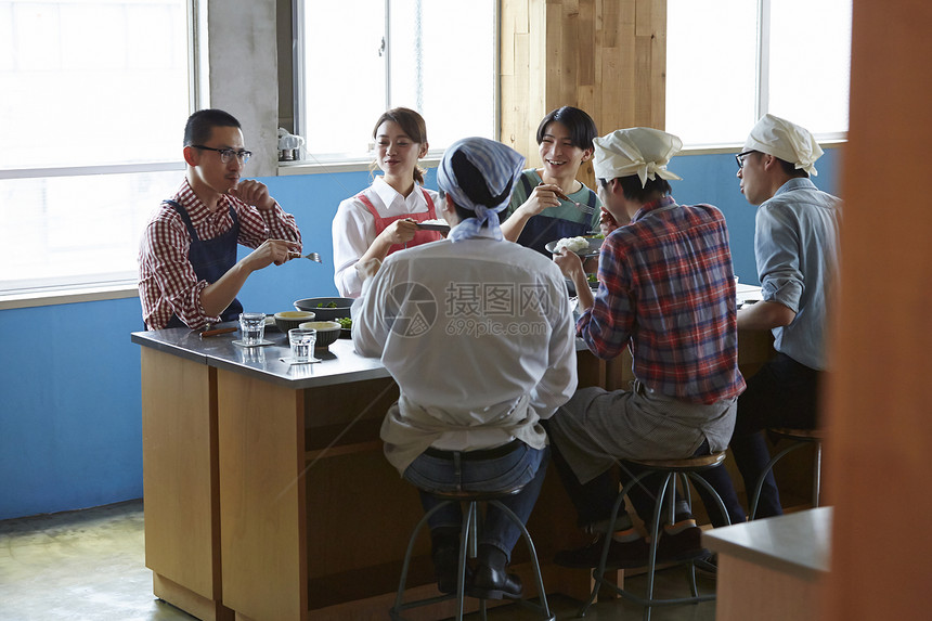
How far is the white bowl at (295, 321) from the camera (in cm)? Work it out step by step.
Endpoints: (279, 330), (313, 312)
True size ≈ 10.7 cm
Size in the image = √((313 - 279)² + (330 - 312)²) = 38 px
Focal length ≈ 1110 px
Depth = focal length × true size / size in the image = 1110 × 10.7 / 38 = 312.6 cm
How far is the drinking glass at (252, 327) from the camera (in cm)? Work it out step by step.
Endpoints: (251, 312), (251, 346)
True size ≈ 9.1 cm
Size in the image = 346 - 312 = 34 px
Depth = focal length × true size / size in the image = 1110 × 9.1 / 34 = 297.1 cm
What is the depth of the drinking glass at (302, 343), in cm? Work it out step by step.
Endpoints: (302, 328), (302, 363)
True size ≈ 9.0 cm
Size in the image = 363 - 328 = 35 px
Depth = focal length × true size / size in the image = 1110 × 9.0 / 35 = 285.4 cm
